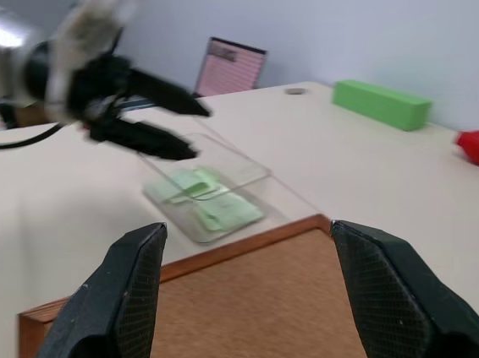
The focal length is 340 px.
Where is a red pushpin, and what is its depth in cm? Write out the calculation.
Location: (475, 143)
Edge pixels: (473, 132), (473, 161)
Size in the image = 161 - 132 = 29 px
True size ≈ 4.3 cm
Depth = focal length · true size / size in the image = 340 · 4.3 / 29 = 50.4 cm
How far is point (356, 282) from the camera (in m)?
0.085
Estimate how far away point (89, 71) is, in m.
0.237
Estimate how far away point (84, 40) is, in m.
0.218
